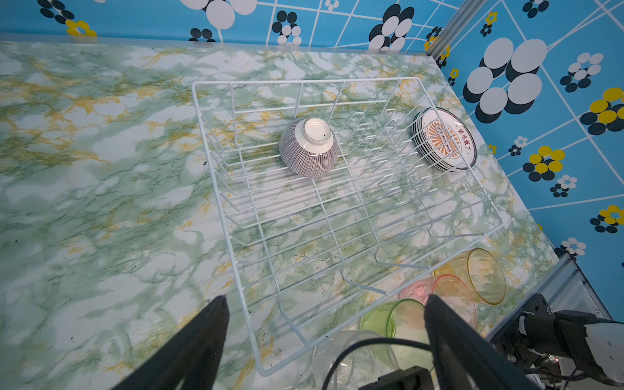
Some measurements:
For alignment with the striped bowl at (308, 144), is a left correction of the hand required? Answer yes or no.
yes
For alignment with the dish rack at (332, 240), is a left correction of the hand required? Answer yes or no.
no
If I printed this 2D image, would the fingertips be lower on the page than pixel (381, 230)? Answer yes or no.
yes
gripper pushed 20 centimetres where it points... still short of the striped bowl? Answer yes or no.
yes
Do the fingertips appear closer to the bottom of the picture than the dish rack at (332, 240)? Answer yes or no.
yes
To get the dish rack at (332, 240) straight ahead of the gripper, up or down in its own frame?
down
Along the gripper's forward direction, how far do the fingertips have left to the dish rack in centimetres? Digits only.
24.8
